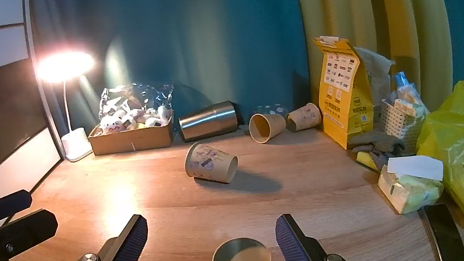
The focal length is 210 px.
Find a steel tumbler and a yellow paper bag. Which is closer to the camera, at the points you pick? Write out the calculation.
Steel tumbler: at (209, 121), depth ≈ 55.7 cm
Yellow paper bag: at (341, 90), depth ≈ 40.2 cm
Comparison: 40.2 < 55.7
Answer: yellow paper bag
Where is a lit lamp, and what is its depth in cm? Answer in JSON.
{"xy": [66, 65], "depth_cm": 46.4}
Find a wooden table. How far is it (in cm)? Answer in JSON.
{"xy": [334, 196], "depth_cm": 32.0}
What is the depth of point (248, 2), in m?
0.46
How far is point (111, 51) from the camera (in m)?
0.51
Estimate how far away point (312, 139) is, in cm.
49.9
